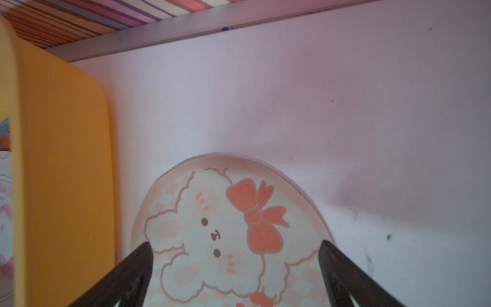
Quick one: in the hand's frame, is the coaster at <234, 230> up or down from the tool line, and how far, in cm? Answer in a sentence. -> The gripper should go 2.4 centimetres down.
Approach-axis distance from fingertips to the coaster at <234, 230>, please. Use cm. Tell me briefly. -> Still 3.4 centimetres.
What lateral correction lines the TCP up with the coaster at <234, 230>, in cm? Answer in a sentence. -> That's 0.4 centimetres to the left.
